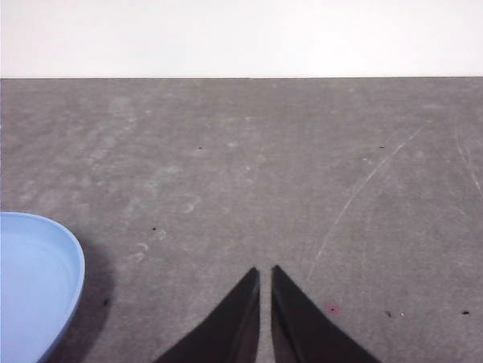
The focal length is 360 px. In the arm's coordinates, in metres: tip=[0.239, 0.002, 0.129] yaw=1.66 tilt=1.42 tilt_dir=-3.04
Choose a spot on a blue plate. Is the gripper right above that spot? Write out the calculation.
Blue plate: at (42, 275)
Where the gripper would land: below the image
Gap right in the image ≈ -0.174 m
Gap up in the image ≈ 0.116 m
Image right, in the arm's axes = (cos(yaw), sin(yaw)) = (cos(1.66), sin(1.66)) = (-0.089, 0.996)
Image up, in the arm's axes = (-sin(yaw), cos(yaw)) = (-0.996, -0.089)
Move = gap right × image right + gap up × image up = -0.174 × (-0.089, 0.996) + 0.116 × (-0.996, -0.089) = (-0.100, -0.184) m
Target = tip + move = (0.239, 0.002) + (-0.100, -0.184) = (0.139, -0.182) m
Length of the move = √((-0.100)² + (-0.184)²) = 0.209 m
Lined up (within 0.02 m)? 0.209 ≥ 0.02, so no
